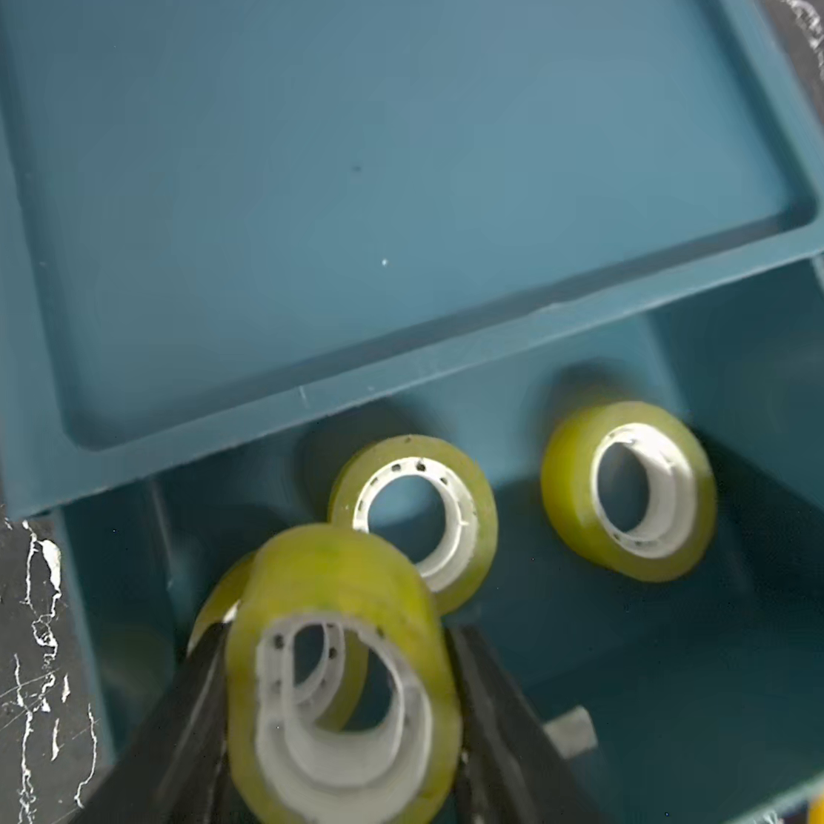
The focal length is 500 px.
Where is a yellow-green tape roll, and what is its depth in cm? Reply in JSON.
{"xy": [656, 553], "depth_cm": 14.8}
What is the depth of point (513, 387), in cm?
16.7
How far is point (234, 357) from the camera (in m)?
0.096
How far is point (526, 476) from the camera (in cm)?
16.4
